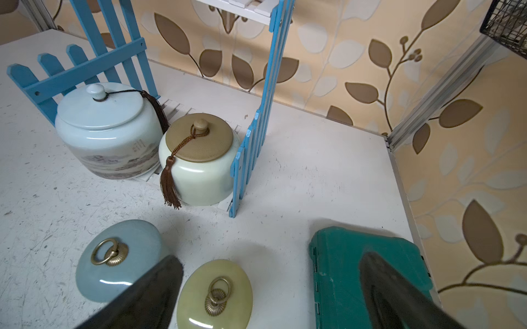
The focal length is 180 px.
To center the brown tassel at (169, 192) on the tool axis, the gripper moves 15.1 centimeters to the left and 7.7 centimeters down.
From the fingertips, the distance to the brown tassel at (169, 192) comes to 23.7 centimeters.
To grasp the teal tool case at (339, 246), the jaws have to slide right.
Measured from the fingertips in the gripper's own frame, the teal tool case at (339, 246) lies 11.4 centimeters to the right, 16.1 centimeters down and 14.8 centimeters forward.
